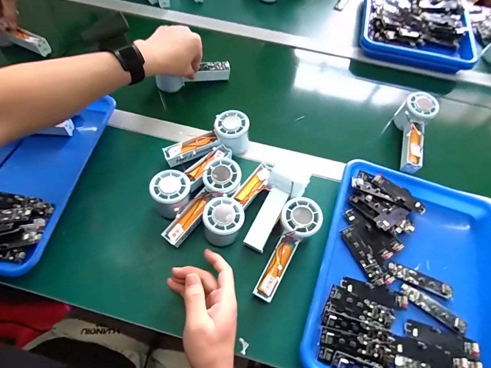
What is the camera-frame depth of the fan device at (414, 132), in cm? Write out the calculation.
Edges: (423, 91), (400, 170)
True size parallel to the image plane ≈ 15.6 cm
Apparent size = √((423 − 400)² + (170 − 91)²) = 82 px
Focal length ≈ 280 px
Distance = focal length × true size / apparent size = 280 × 15.6 / 82 = 53.3 cm
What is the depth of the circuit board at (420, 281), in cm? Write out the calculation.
Edges: (387, 266), (453, 294)
True size parallel to the image plane ≈ 10.4 cm
Apparent size = √((453 − 387)² + (294 − 266)²) = 72 px
Distance = focal length × true size / apparent size = 280 × 10.4 / 72 = 40.4 cm
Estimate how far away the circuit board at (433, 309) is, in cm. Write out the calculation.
Edges: (401, 286), (466, 330)
True size parallel to the image plane ≈ 11.0 cm
Apparent size = √((466 − 401)² + (330 − 286)²) = 78 px
Distance = focal length × true size / apparent size = 280 × 11.0 / 78 = 39.5 cm
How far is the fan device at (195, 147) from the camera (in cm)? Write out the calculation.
Edges: (162, 148), (248, 132)
True size parallel to the image plane ≈ 15.1 cm
Apparent size = √((248 − 162)² + (148 − 132)²) = 87 px
Distance = focal length × true size / apparent size = 280 × 15.1 / 87 = 48.6 cm
